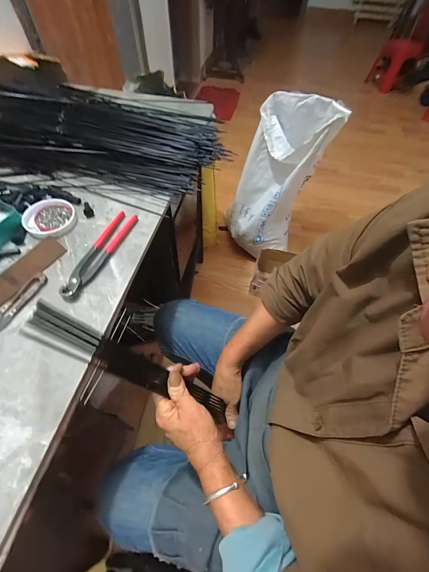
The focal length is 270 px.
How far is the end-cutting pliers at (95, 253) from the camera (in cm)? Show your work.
Edge pixels: (132, 215), (65, 300)
Physical size across the line of sight ≈ 18.6 cm
Size in pixels = √((132 − 65)² + (300 − 215)²) = 108 px
Distance = focal length × physical size / size in pixels = 270 × 18.6 / 108 = 46.5 cm
